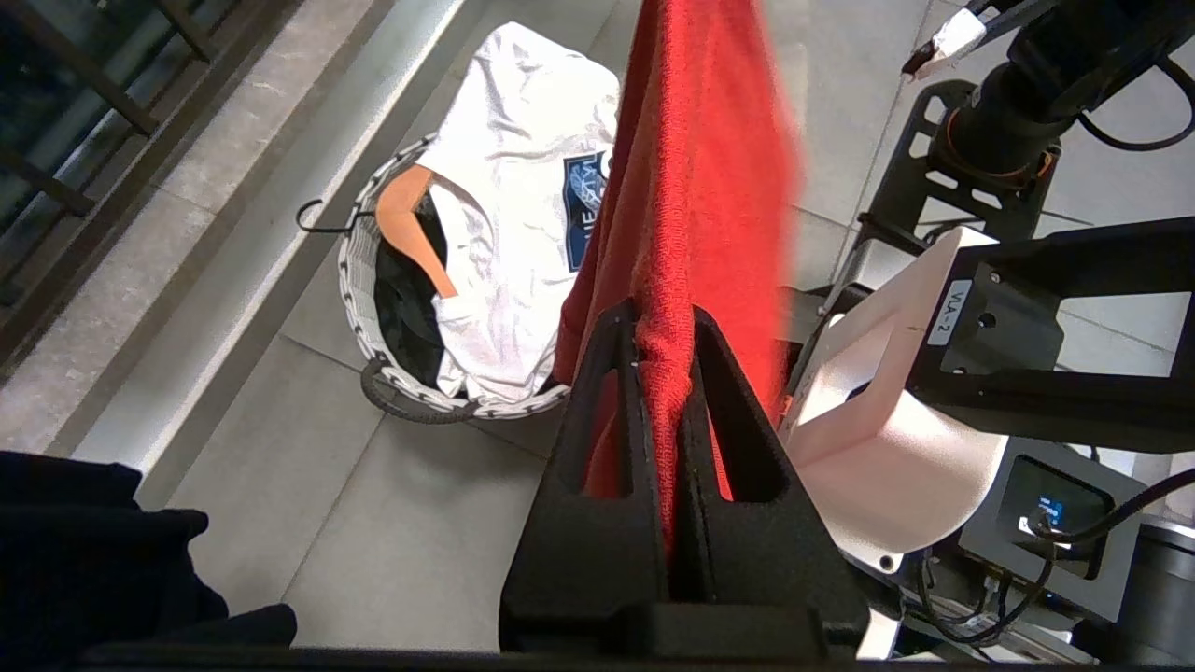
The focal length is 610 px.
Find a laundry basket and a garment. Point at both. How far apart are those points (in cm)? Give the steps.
Laundry basket: pixel (442, 409), depth ≈ 68.5 cm
Garment: pixel (516, 157), depth ≈ 71.5 cm
Difference in the image plane ≈ 30.5 cm
Depth difference = 71.5 - 68.5 = 3.0 cm
Distance = √(difference in the image plane² + depth difference²) = √(30.5² + 3.0²) = 30.6 cm
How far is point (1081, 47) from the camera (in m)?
0.449
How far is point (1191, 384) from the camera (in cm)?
21.7
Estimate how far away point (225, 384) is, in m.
0.968
